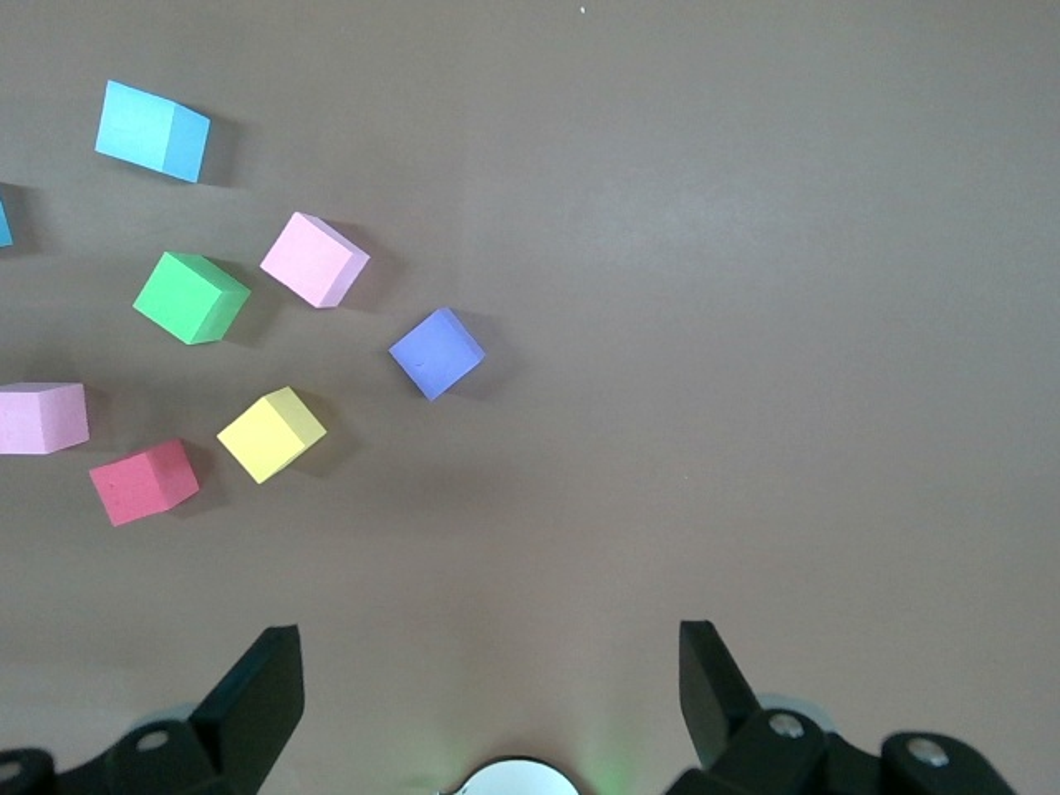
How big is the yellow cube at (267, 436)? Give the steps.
Actual size ~ 7.8 cm
Edges: (238, 461), (305, 406)
Apparent size = sqrt((305 - 238)**2 + (461 - 406)**2) = 87 px
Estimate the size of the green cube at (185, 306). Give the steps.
Actual size ~ 7.3 cm
Edges: (169, 331), (213, 265)
Apparent size = sqrt((213 - 169)**2 + (331 - 265)**2) = 79 px
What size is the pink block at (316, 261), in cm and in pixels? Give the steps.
Actual size ~ 7.3 cm
Edges: (280, 235), (349, 286)
Apparent size = sqrt((349 - 280)**2 + (286 - 235)**2) = 86 px
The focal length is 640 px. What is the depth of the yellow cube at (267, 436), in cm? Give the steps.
Distance from the camera = focal length * actual size / apparent size = 640 * 7.8 / 87 = 57.4 cm
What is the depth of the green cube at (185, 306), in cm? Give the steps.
Distance from the camera = focal length * actual size / apparent size = 640 * 7.3 / 79 = 59.1 cm
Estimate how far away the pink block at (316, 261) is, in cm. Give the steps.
Distance from the camera = focal length * actual size / apparent size = 640 * 7.3 / 86 = 54.3 cm
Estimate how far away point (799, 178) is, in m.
0.598
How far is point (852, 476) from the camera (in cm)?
64.8
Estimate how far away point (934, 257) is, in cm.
60.8
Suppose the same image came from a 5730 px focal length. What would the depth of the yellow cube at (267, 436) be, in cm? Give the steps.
Distance from the camera = focal length * actual size / apparent size = 5730 * 7.8 / 87 = 513.7 cm
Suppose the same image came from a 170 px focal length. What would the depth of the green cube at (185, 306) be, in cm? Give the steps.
Distance from the camera = focal length * actual size / apparent size = 170 * 7.3 / 79 = 15.7 cm
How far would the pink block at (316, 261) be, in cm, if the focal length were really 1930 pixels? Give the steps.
Distance from the camera = focal length * actual size / apparent size = 1930 * 7.3 / 86 = 163.8 cm
